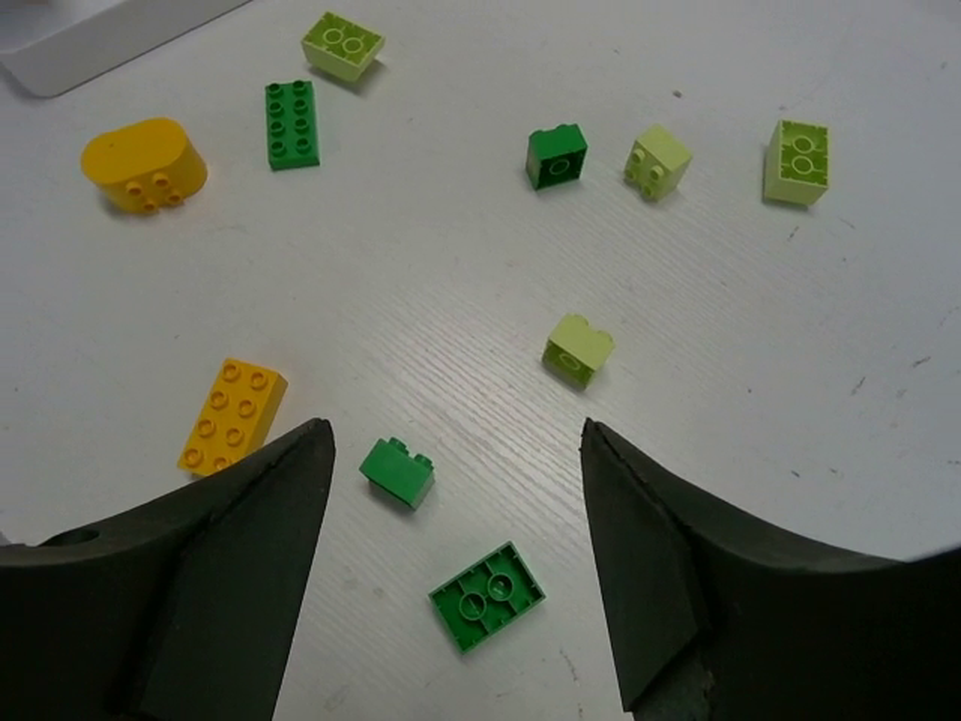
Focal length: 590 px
**If a box is put right beside the yellow brick @ (233, 413) on its left-hand side in the picture, is it horizontally closer to the small green brick @ (398, 473) than the yellow brick @ (233, 413) is?**
no

**A graduated filter darkens the photo progressively toward its top edge. Which of the flat green brick @ (488, 597) or the small green brick @ (398, 473) gets darkened more?**
the small green brick

**If the yellow brick @ (233, 413) and the small green brick @ (398, 473) got mixed up and traded places, where would the yellow brick @ (233, 413) sit relative to the small green brick @ (398, 473) afterward, left or right?**
right

